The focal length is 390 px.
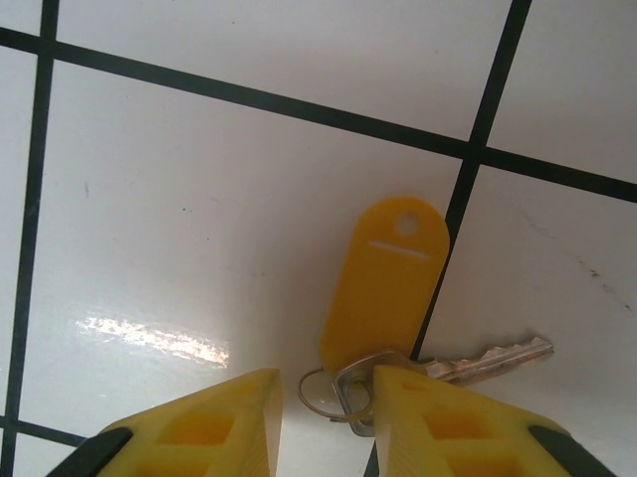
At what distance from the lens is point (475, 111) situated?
0.280 feet

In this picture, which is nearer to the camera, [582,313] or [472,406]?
[472,406]

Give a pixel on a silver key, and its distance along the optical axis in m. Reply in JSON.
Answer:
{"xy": [488, 360], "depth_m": 0.095}

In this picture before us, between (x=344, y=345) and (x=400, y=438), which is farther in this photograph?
(x=344, y=345)

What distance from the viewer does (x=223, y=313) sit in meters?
0.10

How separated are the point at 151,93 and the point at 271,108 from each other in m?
0.03

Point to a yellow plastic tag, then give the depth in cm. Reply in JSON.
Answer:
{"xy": [388, 288], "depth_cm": 9.3}

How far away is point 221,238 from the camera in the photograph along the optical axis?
0.10 m

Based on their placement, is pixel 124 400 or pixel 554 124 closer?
pixel 554 124

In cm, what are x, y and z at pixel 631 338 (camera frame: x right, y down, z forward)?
(7.4, 2.3, 9.2)

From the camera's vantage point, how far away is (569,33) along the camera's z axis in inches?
3.20

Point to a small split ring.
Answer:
(320, 396)

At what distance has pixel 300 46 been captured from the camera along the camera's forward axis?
0.280 feet

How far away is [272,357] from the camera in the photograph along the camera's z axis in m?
0.10

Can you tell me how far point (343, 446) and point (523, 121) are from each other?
91mm

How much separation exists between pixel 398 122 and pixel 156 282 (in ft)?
0.23

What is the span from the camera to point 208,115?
90 millimetres

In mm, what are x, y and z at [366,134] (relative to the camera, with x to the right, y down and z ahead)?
(11, -24, 88)

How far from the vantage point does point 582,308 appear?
3.62 inches

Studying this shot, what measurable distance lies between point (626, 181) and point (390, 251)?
0.177ft
